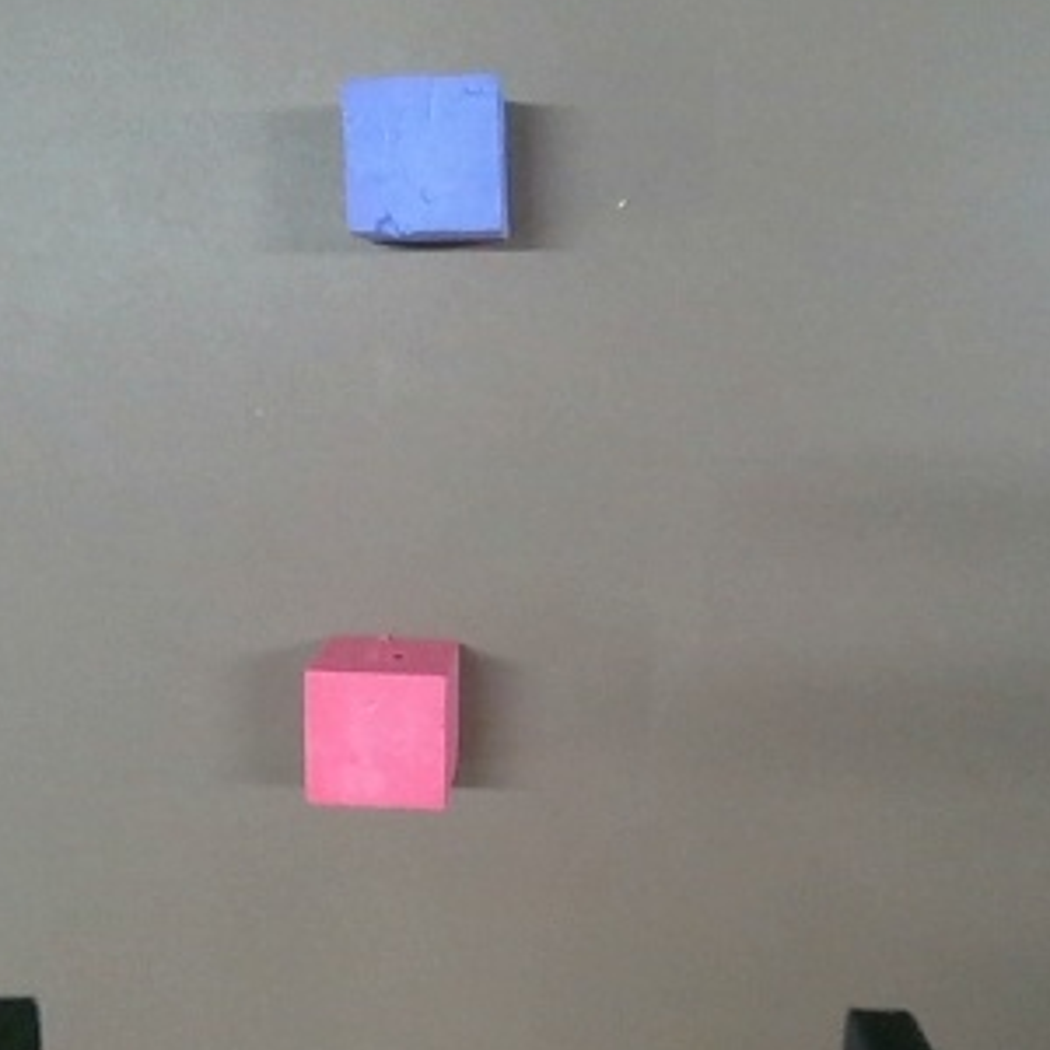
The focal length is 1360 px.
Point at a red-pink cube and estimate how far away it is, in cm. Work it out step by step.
Location: (383, 726)
Opposite edges: (381, 638), (381, 806)
Apparent size = 806 - 638 = 168 px
True size ~ 7.3 cm
Distance from the camera = focal length * true size / apparent size = 1360 * 7.3 / 168 = 59.1 cm
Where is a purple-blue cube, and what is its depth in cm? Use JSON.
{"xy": [428, 159], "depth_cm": 52.9}
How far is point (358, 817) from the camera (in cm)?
63.8
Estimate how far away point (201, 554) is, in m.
0.618
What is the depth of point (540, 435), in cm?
60.3
